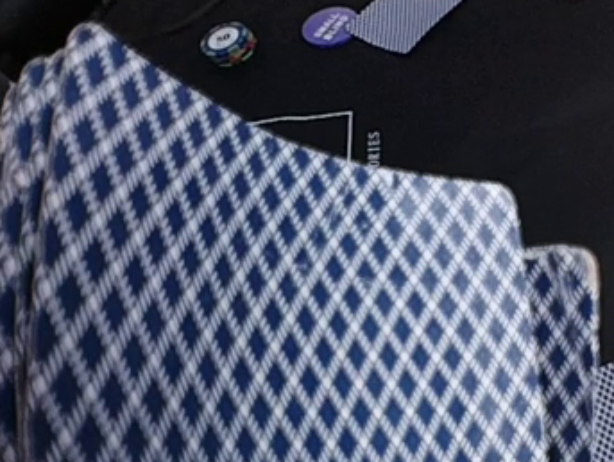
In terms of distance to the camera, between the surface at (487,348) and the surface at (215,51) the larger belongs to the surface at (215,51).
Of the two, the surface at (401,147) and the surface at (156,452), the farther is the surface at (401,147).
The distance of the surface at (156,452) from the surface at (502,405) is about 39 millimetres.
